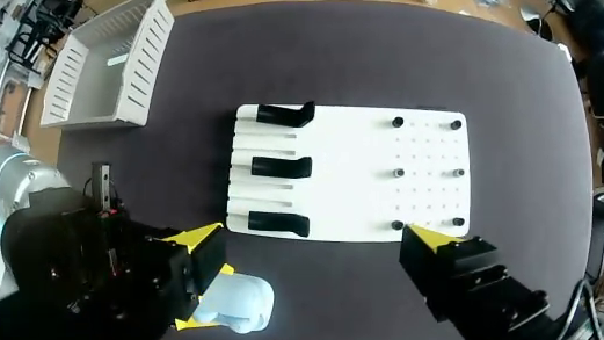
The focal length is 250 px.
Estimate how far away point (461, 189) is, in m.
0.264
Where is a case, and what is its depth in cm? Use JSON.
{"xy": [239, 305], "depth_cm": 9.0}
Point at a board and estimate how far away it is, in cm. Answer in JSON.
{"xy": [347, 176], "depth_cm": 27.5}
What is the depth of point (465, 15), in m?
0.331
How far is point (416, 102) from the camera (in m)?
0.298
